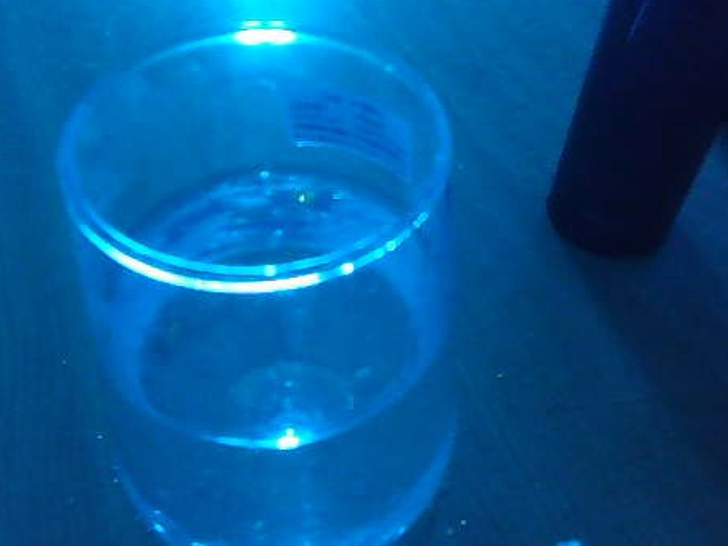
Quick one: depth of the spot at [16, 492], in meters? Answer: Depth: 0.24 meters.
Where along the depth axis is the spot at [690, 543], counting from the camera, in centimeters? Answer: 23 centimeters or so.
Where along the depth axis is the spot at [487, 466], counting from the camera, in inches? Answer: About 10 inches from the camera.
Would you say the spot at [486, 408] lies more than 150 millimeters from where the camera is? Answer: yes
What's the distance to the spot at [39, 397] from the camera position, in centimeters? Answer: About 26 centimeters.
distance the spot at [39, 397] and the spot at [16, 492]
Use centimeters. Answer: Estimated: 4 centimeters.
